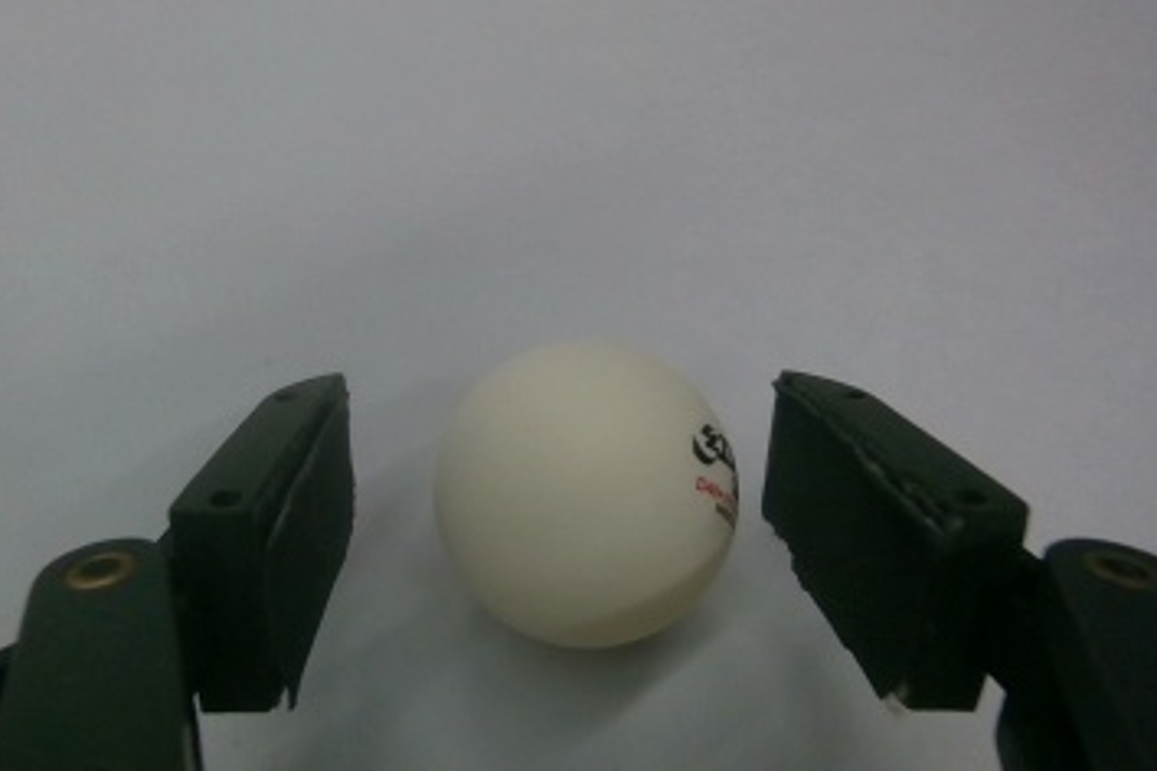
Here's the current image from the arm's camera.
1. What's the grasp width for the ball?
Approx. 0.036 m
2. Along the viewing direction, how far away is the ball?
Approx. 0.079 m
